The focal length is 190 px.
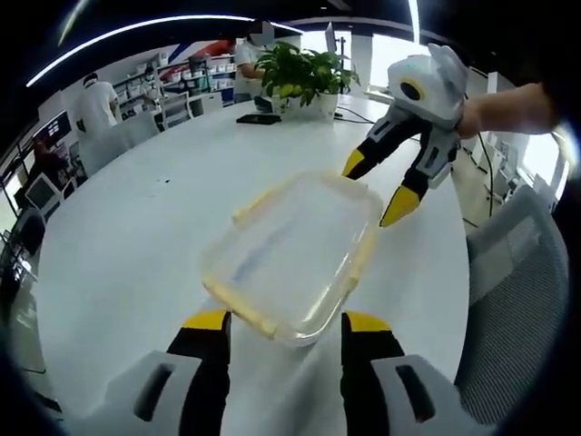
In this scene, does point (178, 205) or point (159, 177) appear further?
point (159, 177)

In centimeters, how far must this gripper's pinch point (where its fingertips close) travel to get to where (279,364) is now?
7.6

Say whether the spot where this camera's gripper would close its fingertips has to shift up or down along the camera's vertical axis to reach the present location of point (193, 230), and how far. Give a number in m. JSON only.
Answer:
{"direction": "up", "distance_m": 0.043}

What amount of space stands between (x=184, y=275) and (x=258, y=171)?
244 mm

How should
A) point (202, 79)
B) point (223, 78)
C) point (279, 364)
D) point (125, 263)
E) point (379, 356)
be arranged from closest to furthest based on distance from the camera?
point (379, 356)
point (279, 364)
point (125, 263)
point (202, 79)
point (223, 78)

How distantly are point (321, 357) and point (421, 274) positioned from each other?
0.531 feet

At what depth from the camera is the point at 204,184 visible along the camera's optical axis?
34.0 centimetres

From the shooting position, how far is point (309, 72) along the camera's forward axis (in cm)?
52.0

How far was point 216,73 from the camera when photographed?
3936mm

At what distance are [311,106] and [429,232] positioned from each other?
606 mm

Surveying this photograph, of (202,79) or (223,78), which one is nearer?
(202,79)

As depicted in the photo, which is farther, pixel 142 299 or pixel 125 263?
pixel 125 263

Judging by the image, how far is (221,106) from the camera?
2.73 m

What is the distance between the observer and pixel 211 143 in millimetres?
504

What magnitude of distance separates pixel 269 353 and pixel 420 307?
17.3 centimetres

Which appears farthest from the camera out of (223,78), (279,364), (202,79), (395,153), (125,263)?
(223,78)

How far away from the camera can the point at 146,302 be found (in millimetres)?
172

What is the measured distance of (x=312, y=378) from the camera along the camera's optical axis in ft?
0.42

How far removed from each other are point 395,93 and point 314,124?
0.52 meters

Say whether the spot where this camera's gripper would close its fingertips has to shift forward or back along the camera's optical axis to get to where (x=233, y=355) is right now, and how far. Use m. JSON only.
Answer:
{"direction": "forward", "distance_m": 0.018}

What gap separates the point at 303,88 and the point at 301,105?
0.07 metres

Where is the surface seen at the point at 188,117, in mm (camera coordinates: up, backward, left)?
(1677, -2372, 1558)

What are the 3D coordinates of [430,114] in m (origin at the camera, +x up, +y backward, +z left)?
(0.107, -0.124, -0.139)

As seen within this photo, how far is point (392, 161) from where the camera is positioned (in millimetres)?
421

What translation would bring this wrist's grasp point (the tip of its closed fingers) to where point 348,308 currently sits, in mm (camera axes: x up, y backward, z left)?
(-35, -53, -64)

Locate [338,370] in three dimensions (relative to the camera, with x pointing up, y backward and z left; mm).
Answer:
(-131, -133, -45)

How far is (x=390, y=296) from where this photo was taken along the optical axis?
18.2 centimetres
